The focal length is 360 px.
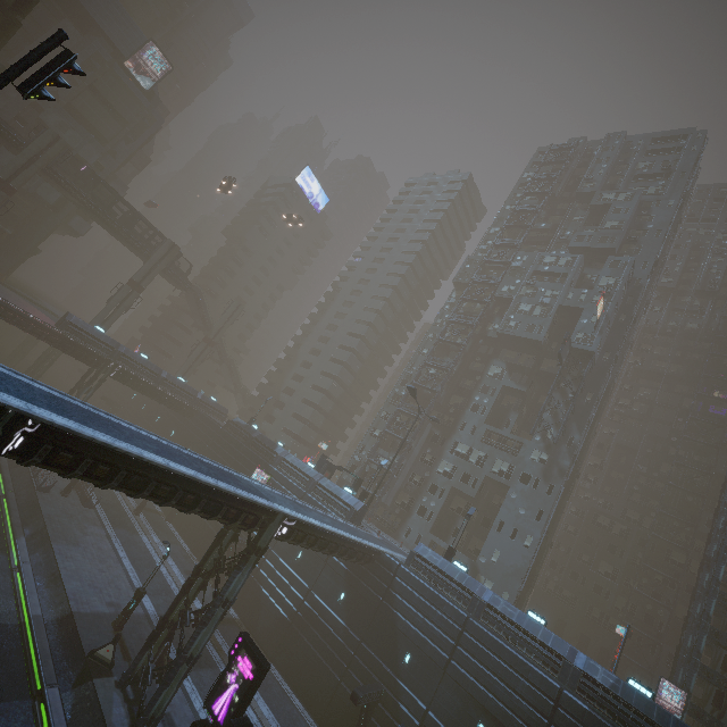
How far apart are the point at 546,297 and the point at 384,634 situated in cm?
4357

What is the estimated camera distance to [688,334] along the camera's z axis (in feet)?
211

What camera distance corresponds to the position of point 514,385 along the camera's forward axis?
4778cm

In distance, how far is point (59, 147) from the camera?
141 ft

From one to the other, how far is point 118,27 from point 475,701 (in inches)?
3630

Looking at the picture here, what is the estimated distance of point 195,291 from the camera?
60.7 metres

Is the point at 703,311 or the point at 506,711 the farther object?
the point at 703,311

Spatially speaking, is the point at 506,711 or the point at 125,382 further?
the point at 125,382

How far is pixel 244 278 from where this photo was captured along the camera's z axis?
79.9 metres

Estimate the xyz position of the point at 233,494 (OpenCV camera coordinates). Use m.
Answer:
(-5.97, 6.02, 16.67)

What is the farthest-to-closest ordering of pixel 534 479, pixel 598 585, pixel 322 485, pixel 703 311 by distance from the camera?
pixel 703 311
pixel 598 585
pixel 534 479
pixel 322 485

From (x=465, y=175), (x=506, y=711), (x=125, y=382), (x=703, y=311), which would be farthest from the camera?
(x=465, y=175)

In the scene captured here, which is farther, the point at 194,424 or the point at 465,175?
the point at 465,175

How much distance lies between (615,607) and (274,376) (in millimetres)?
64529

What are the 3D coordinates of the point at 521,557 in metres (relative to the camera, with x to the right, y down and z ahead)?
(16.31, 19.93, 37.41)

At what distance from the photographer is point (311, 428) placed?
64.3 metres

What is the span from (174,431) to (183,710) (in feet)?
125

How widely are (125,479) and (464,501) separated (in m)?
39.2

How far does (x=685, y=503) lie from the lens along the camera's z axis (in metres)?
52.4

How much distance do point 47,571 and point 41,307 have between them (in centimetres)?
4424

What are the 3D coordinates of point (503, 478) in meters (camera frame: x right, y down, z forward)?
(16.33, 13.42, 42.31)

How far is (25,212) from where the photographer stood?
172ft

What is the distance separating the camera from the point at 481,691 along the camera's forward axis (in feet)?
74.5
